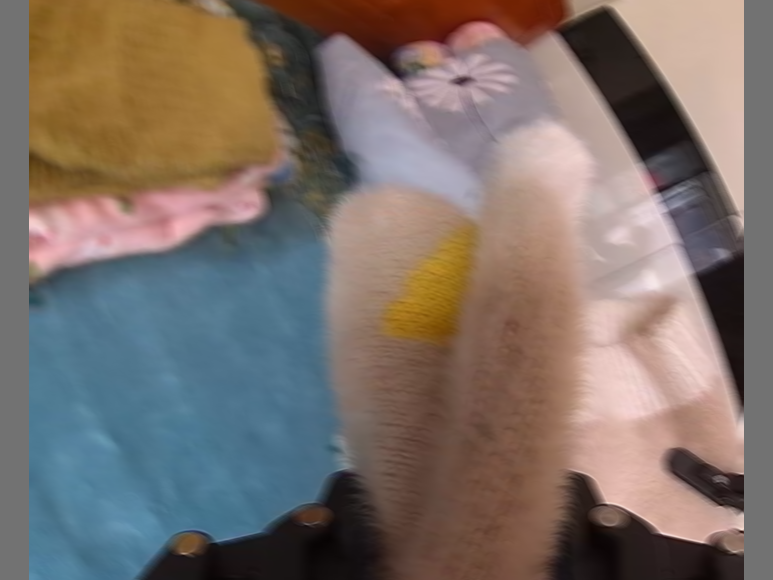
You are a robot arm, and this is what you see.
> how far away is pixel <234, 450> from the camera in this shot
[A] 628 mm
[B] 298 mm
[B] 298 mm
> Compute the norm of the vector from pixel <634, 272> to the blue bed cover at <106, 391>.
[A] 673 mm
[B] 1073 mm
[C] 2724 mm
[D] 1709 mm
[D] 1709 mm
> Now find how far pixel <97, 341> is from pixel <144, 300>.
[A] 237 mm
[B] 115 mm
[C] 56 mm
[C] 56 mm
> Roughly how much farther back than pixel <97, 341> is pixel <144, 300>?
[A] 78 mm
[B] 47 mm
[B] 47 mm
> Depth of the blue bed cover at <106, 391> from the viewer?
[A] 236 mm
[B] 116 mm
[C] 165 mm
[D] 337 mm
[A] 236 mm
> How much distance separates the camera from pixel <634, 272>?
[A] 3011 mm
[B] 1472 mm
[B] 1472 mm
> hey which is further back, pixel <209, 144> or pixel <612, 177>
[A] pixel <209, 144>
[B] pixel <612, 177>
[B] pixel <612, 177>
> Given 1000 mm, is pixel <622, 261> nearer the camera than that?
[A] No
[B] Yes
[A] No
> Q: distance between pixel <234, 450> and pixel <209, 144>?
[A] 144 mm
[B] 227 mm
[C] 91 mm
[B] 227 mm
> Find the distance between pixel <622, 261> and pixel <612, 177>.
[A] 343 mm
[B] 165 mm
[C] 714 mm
[A] 343 mm
